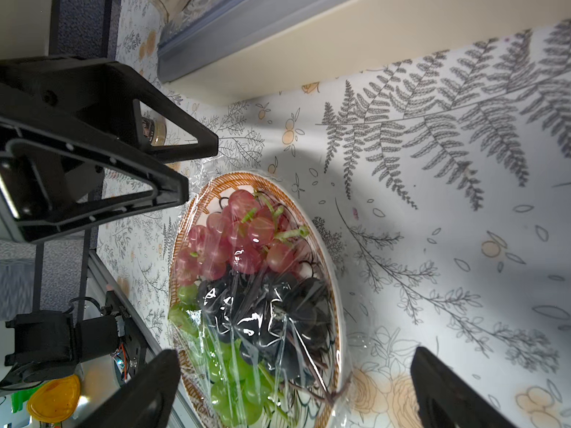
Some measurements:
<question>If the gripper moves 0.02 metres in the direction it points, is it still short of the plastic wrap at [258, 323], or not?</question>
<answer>Yep.</answer>
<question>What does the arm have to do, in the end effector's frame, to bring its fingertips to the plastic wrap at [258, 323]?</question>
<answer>Left: 0.021 metres / down: 0.034 metres / forward: 0.049 metres.</answer>
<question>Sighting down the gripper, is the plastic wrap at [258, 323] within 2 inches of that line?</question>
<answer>Yep.</answer>
